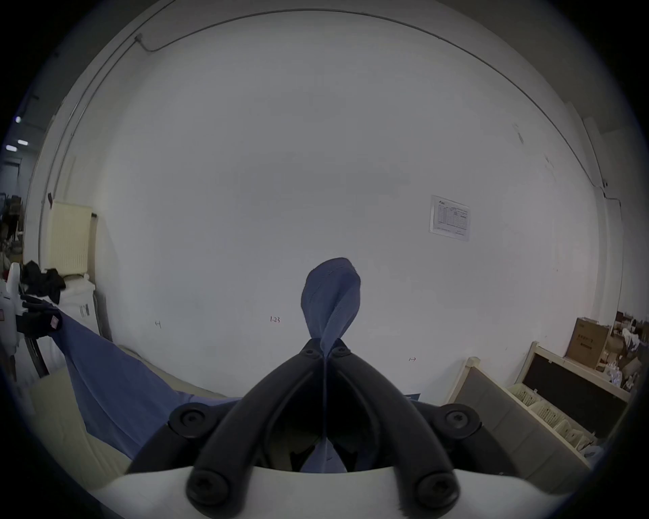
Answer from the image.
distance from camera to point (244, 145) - 686 millimetres
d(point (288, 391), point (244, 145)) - 889 millimetres
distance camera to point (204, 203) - 694 millimetres
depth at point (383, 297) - 727 millimetres
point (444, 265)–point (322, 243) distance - 530 millimetres
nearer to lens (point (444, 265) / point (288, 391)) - point (288, 391)
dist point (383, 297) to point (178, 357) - 1045 millimetres
